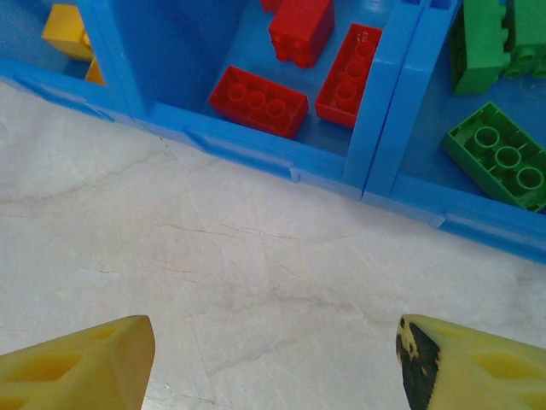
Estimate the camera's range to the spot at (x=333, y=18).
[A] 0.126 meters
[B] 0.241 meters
B
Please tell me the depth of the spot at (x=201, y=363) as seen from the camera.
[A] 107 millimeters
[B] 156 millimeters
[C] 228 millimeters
C
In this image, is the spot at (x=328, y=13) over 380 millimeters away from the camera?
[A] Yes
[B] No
B
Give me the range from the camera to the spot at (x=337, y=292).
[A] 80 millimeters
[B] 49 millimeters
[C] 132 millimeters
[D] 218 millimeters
D
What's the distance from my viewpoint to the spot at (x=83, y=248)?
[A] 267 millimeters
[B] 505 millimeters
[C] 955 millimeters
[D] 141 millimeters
A
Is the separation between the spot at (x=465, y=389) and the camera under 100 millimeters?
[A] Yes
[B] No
A
